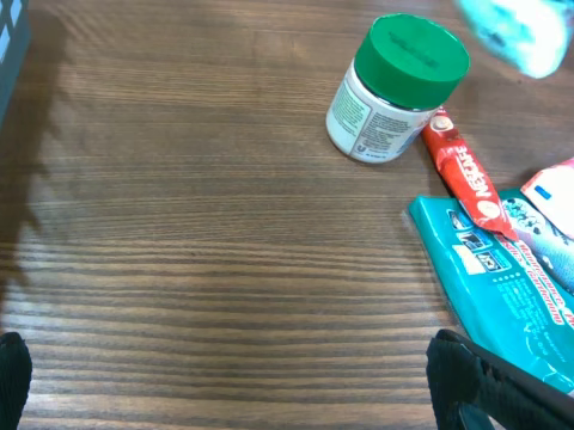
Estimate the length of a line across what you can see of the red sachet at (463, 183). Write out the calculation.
Real size ~ 2.7 cm
Endpoints: (452, 191), (483, 170)
Apparent size = sqrt((483 - 452)**2 + (191 - 170)**2) = 37 px
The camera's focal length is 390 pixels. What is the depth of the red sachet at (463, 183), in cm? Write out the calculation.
Distance from the camera = focal length * real size / apparent size = 390 * 2.7 / 37 = 28.5 cm
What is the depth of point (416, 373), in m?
0.22
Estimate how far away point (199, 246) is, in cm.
24.5
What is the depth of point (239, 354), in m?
0.22
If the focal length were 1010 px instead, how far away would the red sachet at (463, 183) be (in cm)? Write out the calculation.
Distance from the camera = focal length * real size / apparent size = 1010 * 2.7 / 37 = 73.7 cm
